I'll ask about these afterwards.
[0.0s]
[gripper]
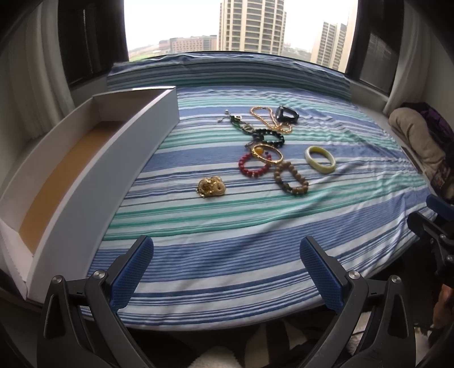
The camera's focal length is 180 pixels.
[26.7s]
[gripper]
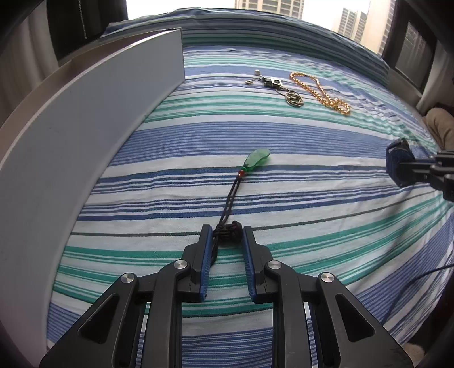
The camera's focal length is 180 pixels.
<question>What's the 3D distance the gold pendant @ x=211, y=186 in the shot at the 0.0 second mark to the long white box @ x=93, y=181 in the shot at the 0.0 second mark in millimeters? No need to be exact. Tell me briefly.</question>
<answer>Roughly 183 millimeters.</answer>
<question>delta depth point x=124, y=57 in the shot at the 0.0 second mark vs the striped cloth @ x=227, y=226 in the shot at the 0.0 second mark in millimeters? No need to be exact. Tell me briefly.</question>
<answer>Around 310 millimeters, I think.</answer>
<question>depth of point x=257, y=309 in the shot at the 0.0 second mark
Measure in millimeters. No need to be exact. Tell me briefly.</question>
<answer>Roughly 175 millimeters from the viewpoint.</answer>
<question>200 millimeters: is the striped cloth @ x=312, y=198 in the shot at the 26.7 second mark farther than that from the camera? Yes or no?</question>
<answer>no</answer>
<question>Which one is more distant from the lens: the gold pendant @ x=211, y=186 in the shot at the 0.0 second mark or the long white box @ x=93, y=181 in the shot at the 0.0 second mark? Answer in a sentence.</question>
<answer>The gold pendant, it's more distant.</answer>
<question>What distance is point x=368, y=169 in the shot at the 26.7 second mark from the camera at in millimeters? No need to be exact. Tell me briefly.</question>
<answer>Roughly 169 millimeters.</answer>
